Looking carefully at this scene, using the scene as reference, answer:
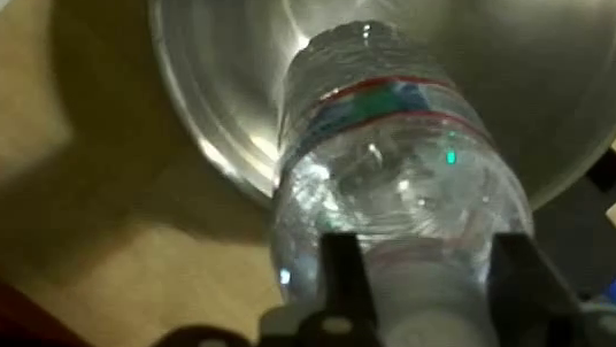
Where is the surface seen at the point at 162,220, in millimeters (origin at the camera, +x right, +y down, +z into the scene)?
(-87, 28, 496)

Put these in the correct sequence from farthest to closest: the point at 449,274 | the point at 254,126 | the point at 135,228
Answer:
1. the point at 135,228
2. the point at 254,126
3. the point at 449,274

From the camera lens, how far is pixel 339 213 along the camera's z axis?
0.186 meters

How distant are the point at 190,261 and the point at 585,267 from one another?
226 mm

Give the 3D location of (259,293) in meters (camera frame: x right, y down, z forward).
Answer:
(-0.030, 0.074, 0.515)

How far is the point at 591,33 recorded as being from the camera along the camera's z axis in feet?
1.292

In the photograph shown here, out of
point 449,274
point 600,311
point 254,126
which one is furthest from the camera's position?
point 254,126

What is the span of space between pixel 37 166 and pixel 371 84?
1.040 feet

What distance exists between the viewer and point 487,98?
438 mm

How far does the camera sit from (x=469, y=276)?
0.552ft

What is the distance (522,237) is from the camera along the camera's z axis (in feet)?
0.538

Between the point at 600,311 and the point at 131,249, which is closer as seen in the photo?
the point at 600,311

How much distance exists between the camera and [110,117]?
0.475m

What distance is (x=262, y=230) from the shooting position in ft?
1.649

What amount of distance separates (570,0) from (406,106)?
23.5 centimetres

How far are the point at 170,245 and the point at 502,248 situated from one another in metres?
0.362

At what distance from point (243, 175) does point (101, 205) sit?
15.3 centimetres

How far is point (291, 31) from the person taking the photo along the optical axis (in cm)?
46.0

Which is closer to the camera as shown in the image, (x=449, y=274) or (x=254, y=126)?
(x=449, y=274)

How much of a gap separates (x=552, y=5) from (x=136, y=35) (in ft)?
0.709

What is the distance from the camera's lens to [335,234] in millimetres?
163

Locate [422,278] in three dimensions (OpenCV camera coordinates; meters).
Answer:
(0.022, 0.021, 0.165)
